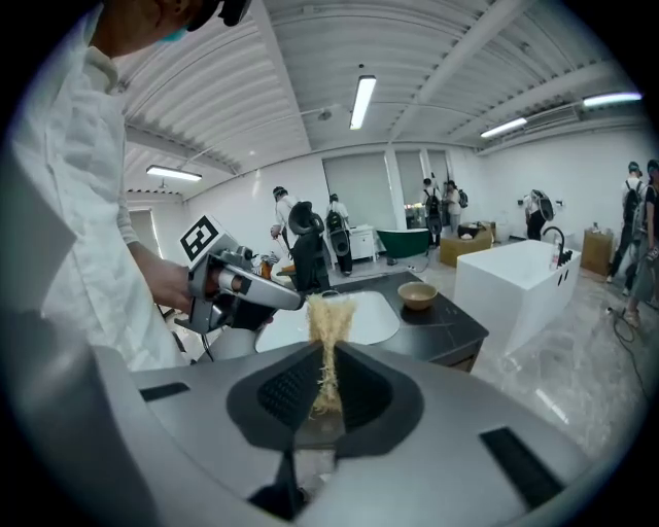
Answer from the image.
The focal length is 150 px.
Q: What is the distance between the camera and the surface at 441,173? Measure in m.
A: About 3.24 m.
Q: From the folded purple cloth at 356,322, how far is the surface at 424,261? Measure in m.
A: I can't tell, because I don't see any folded purple cloth.
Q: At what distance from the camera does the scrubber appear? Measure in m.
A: About 0.12 m.
